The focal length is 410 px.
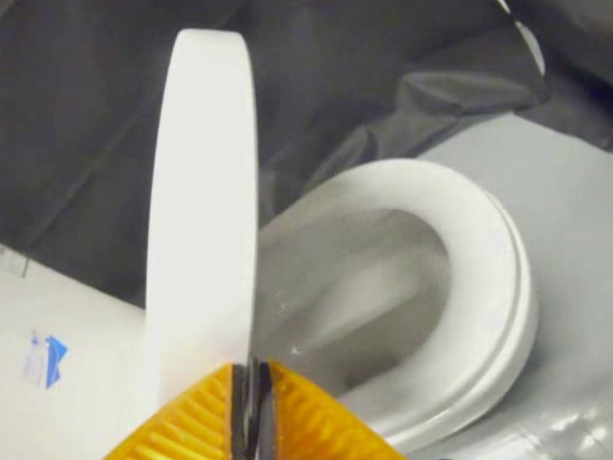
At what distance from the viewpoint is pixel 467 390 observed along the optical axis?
0.264 m

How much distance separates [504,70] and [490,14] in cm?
16.6

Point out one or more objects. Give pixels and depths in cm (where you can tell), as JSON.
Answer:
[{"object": "toilet seat", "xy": [498, 300], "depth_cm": 28.2}, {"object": "cistern", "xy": [10, 365], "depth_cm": 34.0}, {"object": "bowl", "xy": [359, 308], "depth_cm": 52.6}, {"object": "black cloth wall", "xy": [89, 47], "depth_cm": 68.2}, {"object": "toilet lid", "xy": [203, 213]}]

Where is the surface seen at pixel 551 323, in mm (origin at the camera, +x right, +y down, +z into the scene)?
(421, 186, 583)

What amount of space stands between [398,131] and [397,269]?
68.3 centimetres

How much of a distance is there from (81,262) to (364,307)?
85.9cm

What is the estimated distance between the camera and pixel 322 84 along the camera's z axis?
0.955 metres

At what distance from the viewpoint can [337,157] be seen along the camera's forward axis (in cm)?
109.7

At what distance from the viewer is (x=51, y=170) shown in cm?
81.8

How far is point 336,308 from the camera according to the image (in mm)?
529

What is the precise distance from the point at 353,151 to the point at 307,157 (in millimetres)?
130

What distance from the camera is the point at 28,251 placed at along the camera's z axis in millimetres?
919

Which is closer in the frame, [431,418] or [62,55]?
[431,418]

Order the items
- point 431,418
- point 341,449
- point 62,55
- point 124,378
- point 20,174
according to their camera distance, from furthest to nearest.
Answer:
1. point 20,174
2. point 62,55
3. point 124,378
4. point 431,418
5. point 341,449

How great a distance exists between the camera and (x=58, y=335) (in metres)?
0.429

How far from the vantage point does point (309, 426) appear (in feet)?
0.329

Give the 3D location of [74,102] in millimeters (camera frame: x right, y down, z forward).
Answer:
(-500, -318, 743)

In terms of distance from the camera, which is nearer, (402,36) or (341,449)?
(341,449)
